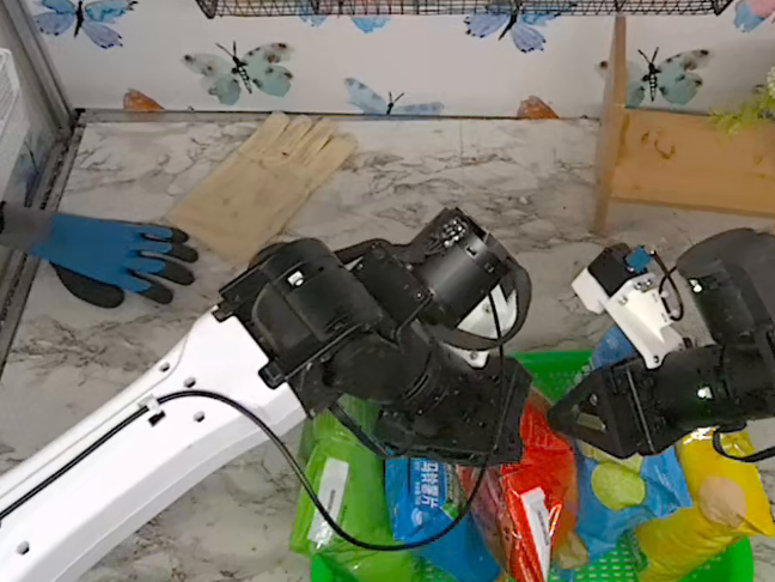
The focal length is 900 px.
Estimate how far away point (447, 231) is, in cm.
51.8
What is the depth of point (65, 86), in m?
1.233
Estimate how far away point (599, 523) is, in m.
0.768
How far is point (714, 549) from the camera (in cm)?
76.1
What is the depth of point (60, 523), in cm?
41.0
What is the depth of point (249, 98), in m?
1.245
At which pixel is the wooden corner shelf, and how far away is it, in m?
(648, 155), 1.094 m
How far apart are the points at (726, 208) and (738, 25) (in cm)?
24.4
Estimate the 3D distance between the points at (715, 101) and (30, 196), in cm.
92.0
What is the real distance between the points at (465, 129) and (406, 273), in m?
0.727
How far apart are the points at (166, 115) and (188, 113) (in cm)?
3.4
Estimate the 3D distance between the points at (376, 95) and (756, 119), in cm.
50.7
